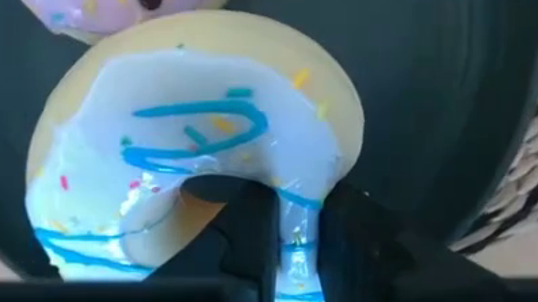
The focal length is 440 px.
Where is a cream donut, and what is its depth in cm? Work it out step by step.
Location: (210, 94)
Opposite edges: (39, 119), (333, 186)
Apparent span = √((333 − 39)² + (186 − 119)²) = 302 px
Physical span ≈ 6.6 cm
Depth = focal length × physical span ÷ apparent span = 440 × 6.6 ÷ 302 = 9.6 cm
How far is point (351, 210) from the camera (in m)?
0.08
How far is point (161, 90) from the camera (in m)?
0.09
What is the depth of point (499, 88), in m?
0.13
